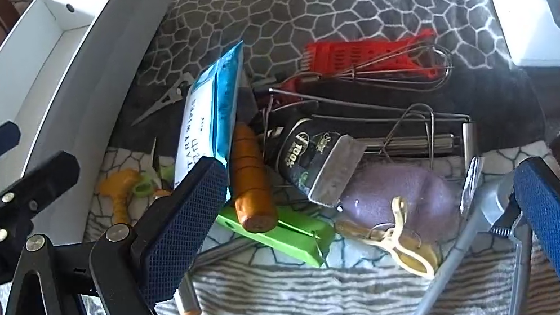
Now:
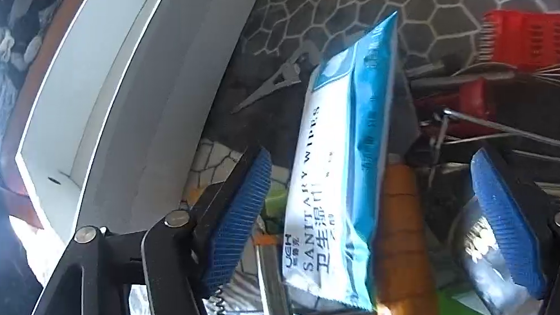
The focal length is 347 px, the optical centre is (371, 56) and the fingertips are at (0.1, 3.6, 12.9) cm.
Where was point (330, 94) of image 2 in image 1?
[201, 90]
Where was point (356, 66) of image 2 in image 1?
[217, 71]
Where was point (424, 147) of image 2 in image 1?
[260, 118]
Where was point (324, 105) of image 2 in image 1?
[198, 97]
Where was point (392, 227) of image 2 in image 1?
[239, 155]
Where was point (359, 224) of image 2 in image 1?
[219, 150]
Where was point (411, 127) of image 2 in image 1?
[253, 111]
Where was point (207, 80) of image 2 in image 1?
[112, 103]
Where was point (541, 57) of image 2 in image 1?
[340, 68]
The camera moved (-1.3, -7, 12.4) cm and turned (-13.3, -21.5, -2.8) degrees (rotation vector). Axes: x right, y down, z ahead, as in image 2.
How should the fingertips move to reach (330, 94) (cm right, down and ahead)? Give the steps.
Same point in image 1: (201, 90)
Lens distortion: noticeable, but triangulation still works here
Without the rotation = (201, 90) rotated by (13.3, 21.5, 2.8) degrees = (344, 4)
Shift in y = 4 - 94 = -90 px
Pixels from centre = 4 - 56 = -52 px
Depth = (focal length · move down - pixels from centre · move ahead) / shift = (347 · (-7) - (-52) · 12.4) / (-90) = (-2429 - (-644.8)) / (-90) = -1784.2 / (-90) = 19.8 cm
Right of the camera = (x - centre x) · depth / focal length = (330 - 371) · 19.8 / 347 = -2.3 cm
Down from the camera = (y - centre y) · depth / focal length = (94 - 56) · 19.8 / 347 = 2.2 cm
From the fingertips = (right, down, depth) - fingertips = (-2.3, 2.2, 19.8) - (0.1, 3.6, 12.9) = (-2.4, -1.4, 6.9) cm
Between the fingers? no
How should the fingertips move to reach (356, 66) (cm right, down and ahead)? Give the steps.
Same point in image 1: (217, 71)
Lens distortion: small
Without the rotation = (217, 71) rotated by (13.3, 21.5, 2.8) degrees = (357, -13)
Shift in y = -13 - 66 = -79 px
Pixels from centre = -13 - 56 = -69 px
Depth = (focal length · move down - pixels from centre · move ahead) / shift = (347 · (-7) - (-69) · 12.4) / (-79) = (-2429 - (-855.6)) / (-79) = -1573.4 / (-79) = 19.9 cm
Right of the camera = (x - centre x) · depth / focal length = (356 - 371) · 19.9 / 347 = -0.9 cm
Down from the camera = (y - centre y) · depth / focal length = (66 - 56) · 19.9 / 347 = 0.6 cm
From the fingertips = (right, down, depth) - fingertips = (-0.9, 0.6, 19.9) - (0.1, 3.6, 12.9) = (-1.0, -3.0, 7.0) cm
Between the fingers? no
